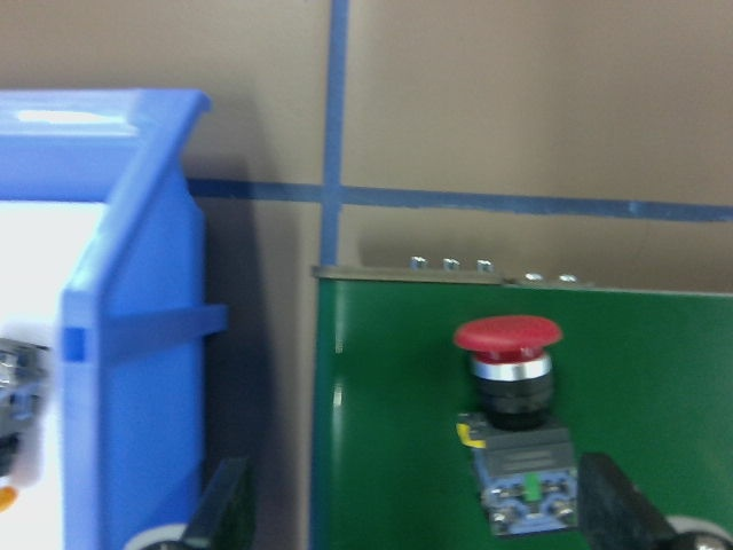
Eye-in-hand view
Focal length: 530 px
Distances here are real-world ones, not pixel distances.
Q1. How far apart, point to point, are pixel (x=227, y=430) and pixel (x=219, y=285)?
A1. 80 millimeters

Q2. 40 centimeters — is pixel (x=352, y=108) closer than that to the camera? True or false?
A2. true

